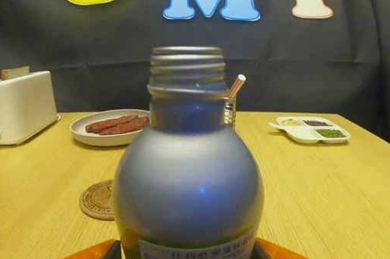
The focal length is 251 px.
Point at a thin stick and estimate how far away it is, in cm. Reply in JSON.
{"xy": [235, 87], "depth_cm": 38.3}
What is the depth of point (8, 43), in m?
0.74
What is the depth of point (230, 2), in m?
0.65
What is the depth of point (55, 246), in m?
0.22
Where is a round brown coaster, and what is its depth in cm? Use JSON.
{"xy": [96, 201], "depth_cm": 28.7}
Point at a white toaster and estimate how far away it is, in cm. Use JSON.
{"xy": [16, 107], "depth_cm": 48.0}
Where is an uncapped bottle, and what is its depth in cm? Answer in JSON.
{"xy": [187, 189], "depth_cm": 8.4}
